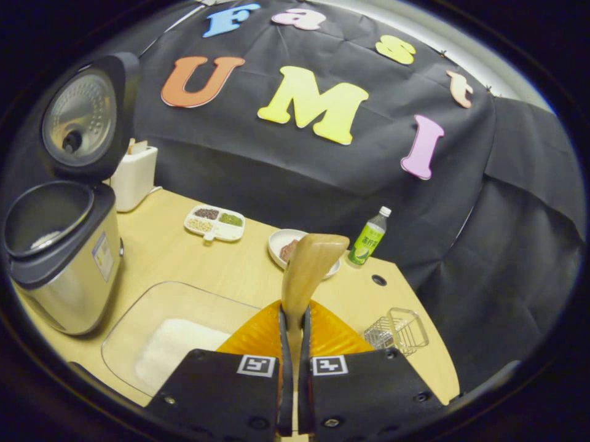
* **depth offset the spot at (458,253) relative to the spot at (384,222):** 8.2 inches.
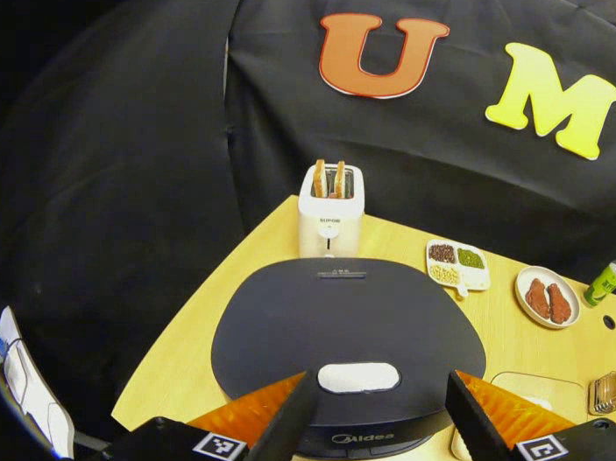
* **depth offset the spot at (395,234) relative to the spot at (209,303):** 6.8 inches.
